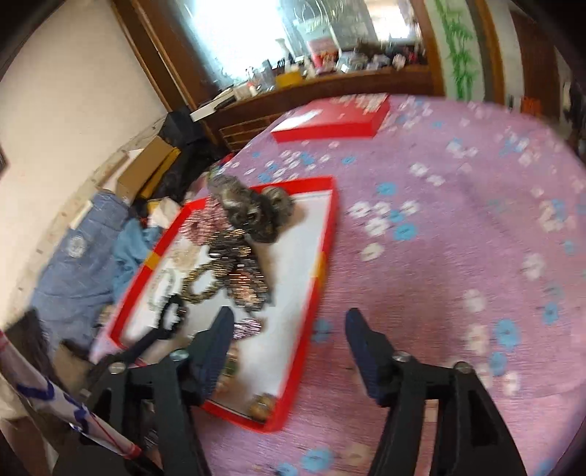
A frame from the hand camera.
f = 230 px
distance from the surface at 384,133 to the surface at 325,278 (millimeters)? Around 331 mm.
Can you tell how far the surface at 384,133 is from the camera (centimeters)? Around 36.0 cm.
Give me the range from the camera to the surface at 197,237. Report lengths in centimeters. Around 29.2 cm.
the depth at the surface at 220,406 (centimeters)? Around 15.3 cm.
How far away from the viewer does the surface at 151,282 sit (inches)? Around 11.6 in.
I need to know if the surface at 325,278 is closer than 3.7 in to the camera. No.
